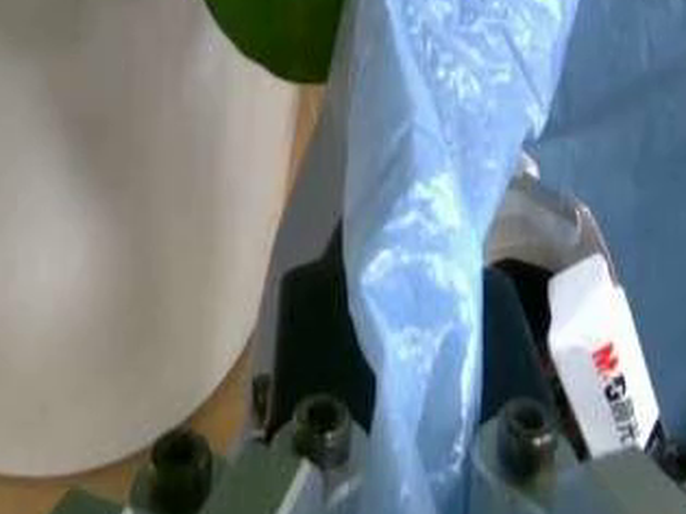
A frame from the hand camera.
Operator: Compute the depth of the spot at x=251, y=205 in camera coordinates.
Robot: 41.5 centimetres from the camera.
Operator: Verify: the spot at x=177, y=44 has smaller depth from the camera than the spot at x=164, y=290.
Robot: Yep
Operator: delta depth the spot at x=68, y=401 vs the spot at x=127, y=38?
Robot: Something like 16.4 centimetres.
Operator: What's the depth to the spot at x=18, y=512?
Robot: Estimated at 47.7 centimetres.
